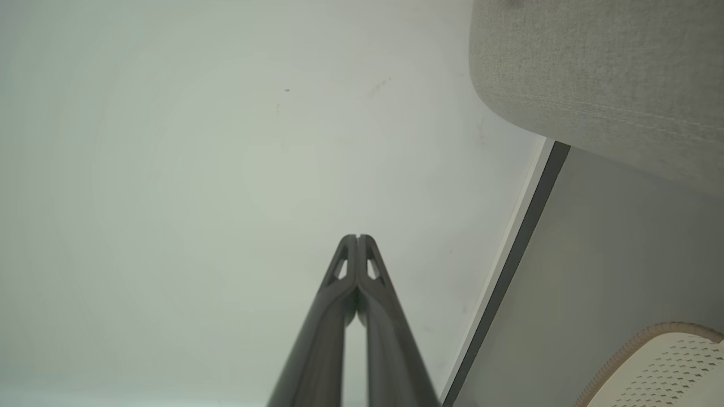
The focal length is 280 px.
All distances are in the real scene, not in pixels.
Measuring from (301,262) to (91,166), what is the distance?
456 millimetres

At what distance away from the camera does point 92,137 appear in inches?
20.18

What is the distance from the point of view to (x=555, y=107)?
9.26 inches

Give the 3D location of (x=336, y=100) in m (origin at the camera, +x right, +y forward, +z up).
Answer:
(-0.044, 0.528, 0.236)

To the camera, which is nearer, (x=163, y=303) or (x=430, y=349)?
(x=163, y=303)

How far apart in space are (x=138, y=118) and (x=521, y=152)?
0.754 metres

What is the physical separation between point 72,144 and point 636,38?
0.794 m

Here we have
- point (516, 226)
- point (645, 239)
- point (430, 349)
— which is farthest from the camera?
point (430, 349)

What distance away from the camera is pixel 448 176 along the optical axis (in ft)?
1.956

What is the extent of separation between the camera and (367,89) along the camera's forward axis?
1.706ft

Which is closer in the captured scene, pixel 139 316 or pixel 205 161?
pixel 205 161

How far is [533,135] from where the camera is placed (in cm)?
56.5

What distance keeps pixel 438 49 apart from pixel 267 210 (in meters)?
0.459

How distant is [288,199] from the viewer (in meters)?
0.604

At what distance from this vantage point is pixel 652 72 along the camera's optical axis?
0.141 m

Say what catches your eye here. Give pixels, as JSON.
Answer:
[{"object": "basket", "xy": [662, 362]}]

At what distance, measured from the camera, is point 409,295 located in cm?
72.8

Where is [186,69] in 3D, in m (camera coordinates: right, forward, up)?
(-0.303, 0.481, 0.272)
